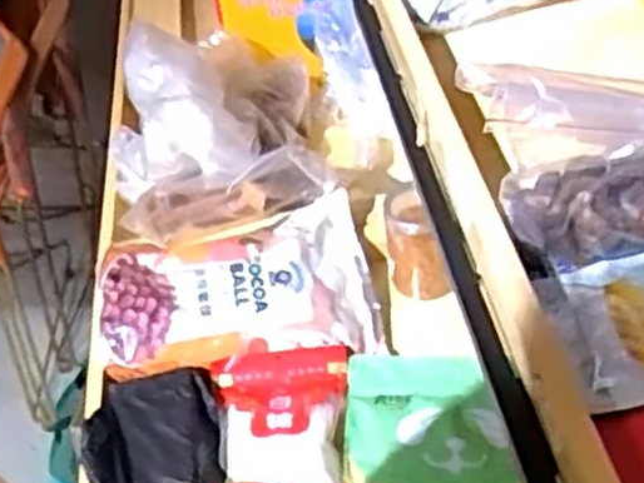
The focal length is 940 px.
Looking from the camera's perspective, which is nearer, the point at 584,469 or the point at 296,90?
the point at 584,469

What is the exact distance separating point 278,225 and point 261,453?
0.30 meters

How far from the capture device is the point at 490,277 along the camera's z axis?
1.862 ft

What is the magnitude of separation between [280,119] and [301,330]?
0.39 metres

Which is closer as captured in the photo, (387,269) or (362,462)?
(362,462)

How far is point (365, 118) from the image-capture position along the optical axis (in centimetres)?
135.1

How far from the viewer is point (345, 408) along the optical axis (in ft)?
3.32

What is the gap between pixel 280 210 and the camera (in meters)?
1.19

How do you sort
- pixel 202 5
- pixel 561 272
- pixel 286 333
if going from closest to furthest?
pixel 561 272
pixel 286 333
pixel 202 5

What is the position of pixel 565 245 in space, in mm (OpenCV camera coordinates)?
(148, 3, 564)

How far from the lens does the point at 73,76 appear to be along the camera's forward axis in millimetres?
1860

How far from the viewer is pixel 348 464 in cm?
94.6

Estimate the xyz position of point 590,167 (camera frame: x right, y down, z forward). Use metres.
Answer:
(0.165, -0.046, 0.567)

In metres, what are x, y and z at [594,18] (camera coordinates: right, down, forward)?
(0.247, -0.202, 0.827)

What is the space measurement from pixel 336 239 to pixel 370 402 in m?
0.21

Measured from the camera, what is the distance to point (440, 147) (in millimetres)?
688

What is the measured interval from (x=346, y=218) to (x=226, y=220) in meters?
0.17

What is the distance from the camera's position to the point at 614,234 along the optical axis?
55.4 cm

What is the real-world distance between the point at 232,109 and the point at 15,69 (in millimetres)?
546

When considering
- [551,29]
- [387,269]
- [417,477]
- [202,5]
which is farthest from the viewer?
[202,5]

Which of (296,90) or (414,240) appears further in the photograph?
(296,90)

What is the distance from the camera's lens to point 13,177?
1.61 meters

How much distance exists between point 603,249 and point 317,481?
1.504 ft
